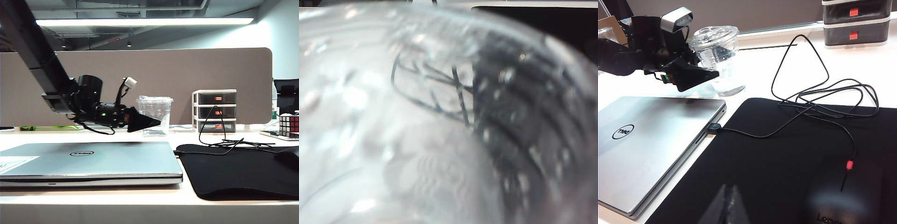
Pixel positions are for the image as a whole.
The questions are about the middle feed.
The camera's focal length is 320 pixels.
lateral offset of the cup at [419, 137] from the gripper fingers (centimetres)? That's 0.9 centimeters to the right.
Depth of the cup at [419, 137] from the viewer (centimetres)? The depth is 25.7 centimeters.
